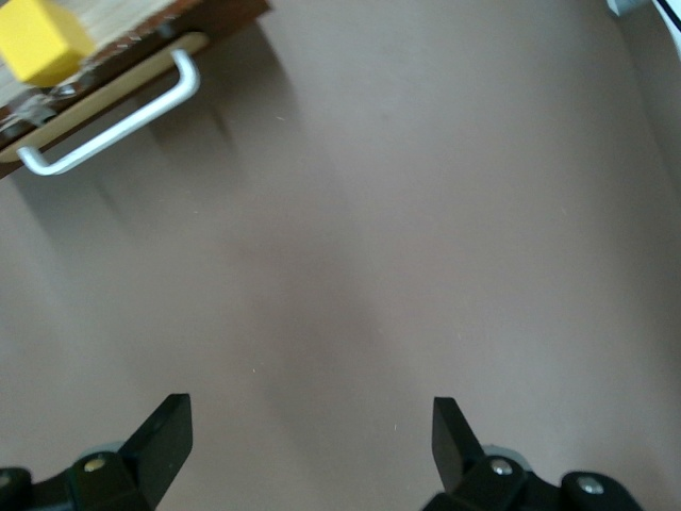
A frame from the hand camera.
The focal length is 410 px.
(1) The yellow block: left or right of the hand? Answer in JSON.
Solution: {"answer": "left"}
